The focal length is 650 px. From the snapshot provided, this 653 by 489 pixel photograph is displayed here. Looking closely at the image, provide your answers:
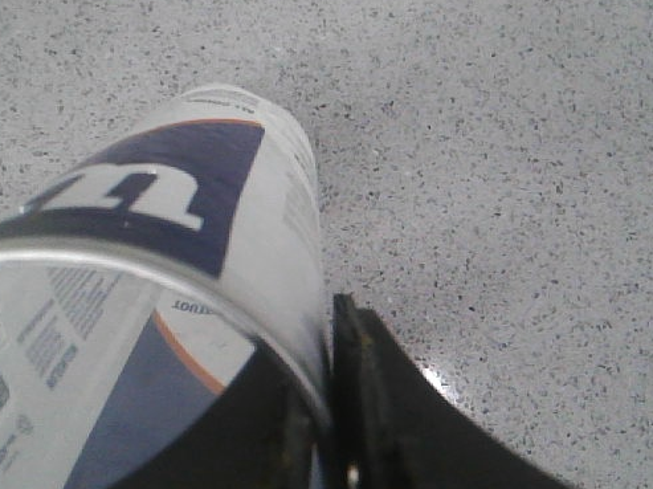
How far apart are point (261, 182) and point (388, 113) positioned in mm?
178

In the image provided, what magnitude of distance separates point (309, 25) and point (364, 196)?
9.0 centimetres

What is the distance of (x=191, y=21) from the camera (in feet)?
1.01

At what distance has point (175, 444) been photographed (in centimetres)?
7.6

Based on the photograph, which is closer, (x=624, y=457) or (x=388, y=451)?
(x=388, y=451)

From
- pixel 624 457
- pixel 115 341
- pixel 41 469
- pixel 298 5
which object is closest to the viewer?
pixel 41 469

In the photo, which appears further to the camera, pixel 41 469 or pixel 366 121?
pixel 366 121

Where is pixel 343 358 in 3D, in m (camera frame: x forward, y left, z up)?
(0.108, -0.003, -0.019)

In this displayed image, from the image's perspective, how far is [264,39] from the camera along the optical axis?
0.31 meters

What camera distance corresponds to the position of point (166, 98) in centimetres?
30.0

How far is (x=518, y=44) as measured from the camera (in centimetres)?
32.1

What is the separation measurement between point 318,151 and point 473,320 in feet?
0.34

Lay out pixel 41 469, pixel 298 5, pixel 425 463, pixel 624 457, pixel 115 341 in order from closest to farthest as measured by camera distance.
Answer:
pixel 425 463, pixel 41 469, pixel 115 341, pixel 624 457, pixel 298 5

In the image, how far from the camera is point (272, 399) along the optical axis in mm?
89

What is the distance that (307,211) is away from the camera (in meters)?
0.16

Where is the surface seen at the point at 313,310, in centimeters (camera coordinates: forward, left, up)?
(11.9, 0.2, -1.2)

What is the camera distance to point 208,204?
0.12 metres

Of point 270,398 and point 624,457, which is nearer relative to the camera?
point 270,398

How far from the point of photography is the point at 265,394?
9.1cm

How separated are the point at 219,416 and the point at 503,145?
0.26 meters

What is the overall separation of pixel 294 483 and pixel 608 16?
0.33 meters

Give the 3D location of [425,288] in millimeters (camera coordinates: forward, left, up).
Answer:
(296, -45, -20)

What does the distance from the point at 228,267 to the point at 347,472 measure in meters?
0.04
